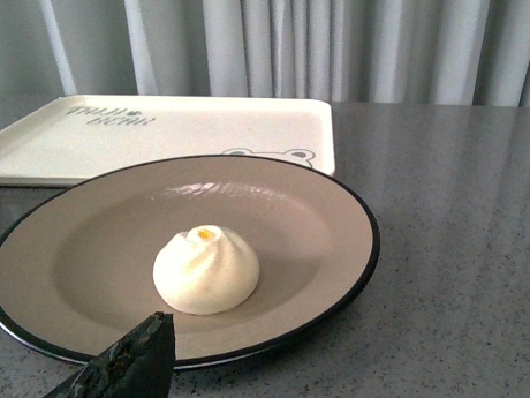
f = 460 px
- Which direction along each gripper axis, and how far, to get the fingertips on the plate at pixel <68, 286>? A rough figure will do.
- Move the gripper 15 cm left, 9 cm down and 13 cm forward.
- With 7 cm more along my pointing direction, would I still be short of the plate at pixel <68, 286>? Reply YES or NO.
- YES
